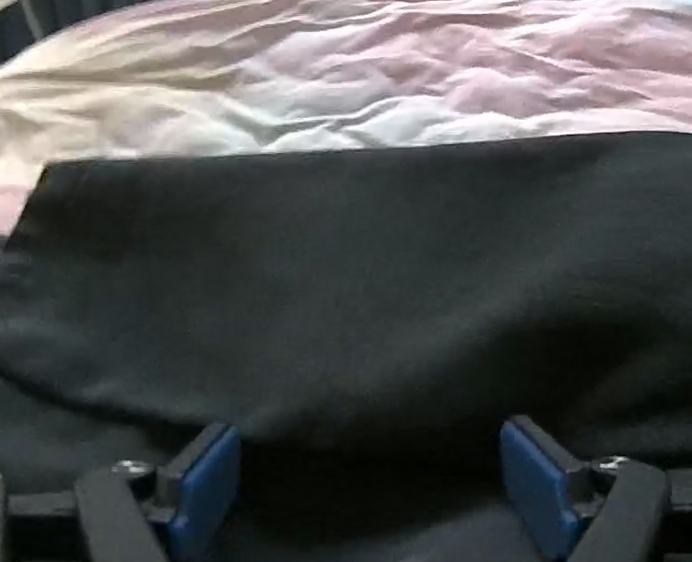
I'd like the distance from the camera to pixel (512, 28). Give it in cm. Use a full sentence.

The depth of pixel (512, 28) is 53.6 cm.

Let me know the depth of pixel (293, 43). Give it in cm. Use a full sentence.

The distance between the lens and pixel (293, 43) is 55.3 cm.

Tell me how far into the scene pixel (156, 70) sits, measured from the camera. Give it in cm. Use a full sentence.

The depth of pixel (156, 70) is 55.8 cm.

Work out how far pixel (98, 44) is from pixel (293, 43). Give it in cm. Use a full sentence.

As the crow flies, pixel (98, 44) to pixel (293, 43) is 20.0 cm.

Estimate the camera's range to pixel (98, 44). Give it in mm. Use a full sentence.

Relative to the camera, pixel (98, 44) sits at a depth of 597 mm.

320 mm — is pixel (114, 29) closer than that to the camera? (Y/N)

N

